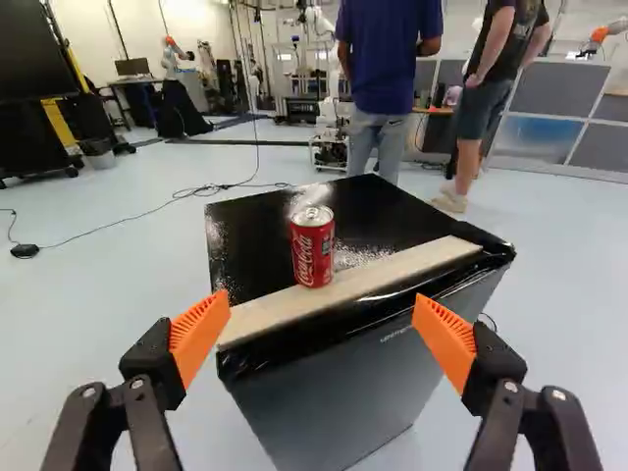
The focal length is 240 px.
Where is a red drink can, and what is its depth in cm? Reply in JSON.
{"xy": [310, 223], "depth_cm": 27.6}
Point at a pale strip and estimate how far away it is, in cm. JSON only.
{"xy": [271, 311], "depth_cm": 30.2}
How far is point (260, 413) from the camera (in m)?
0.312
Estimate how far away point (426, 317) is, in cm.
16.6
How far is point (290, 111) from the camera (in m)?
5.352
